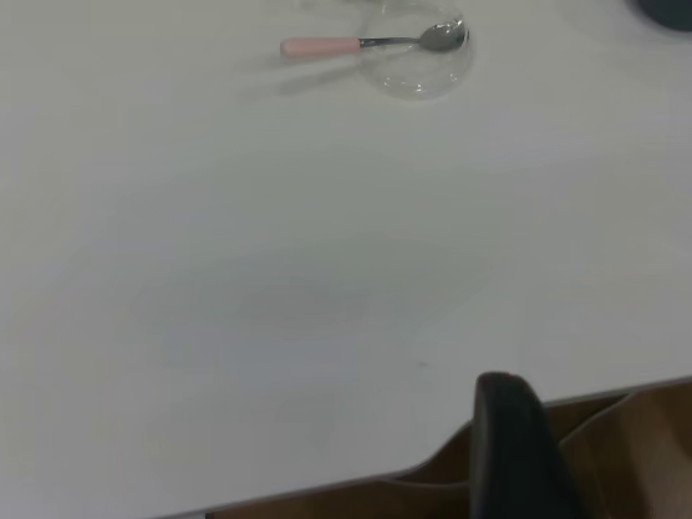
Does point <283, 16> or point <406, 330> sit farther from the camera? Point <283, 16>
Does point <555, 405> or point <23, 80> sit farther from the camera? Point <23, 80>
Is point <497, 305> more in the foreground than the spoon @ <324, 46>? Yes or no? Yes
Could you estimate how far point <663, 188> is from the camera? 52.5 cm
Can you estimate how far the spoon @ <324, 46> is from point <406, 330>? 22.7 cm
